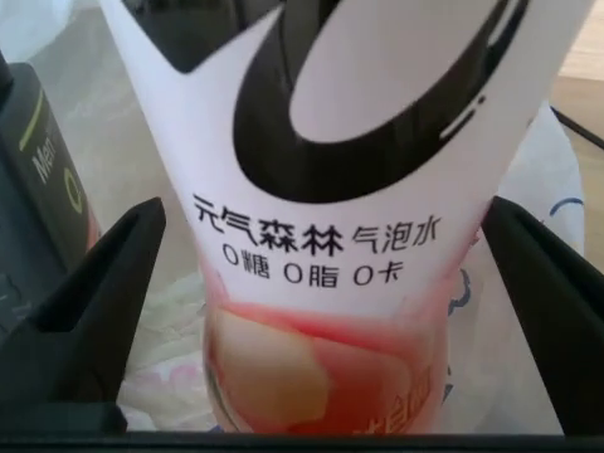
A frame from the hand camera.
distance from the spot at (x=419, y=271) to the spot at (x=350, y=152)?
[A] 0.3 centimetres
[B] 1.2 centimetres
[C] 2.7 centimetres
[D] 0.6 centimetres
C
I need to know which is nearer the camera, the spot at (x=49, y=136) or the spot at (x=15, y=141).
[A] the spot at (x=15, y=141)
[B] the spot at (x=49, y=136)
A
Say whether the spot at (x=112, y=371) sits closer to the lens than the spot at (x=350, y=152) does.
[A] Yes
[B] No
B
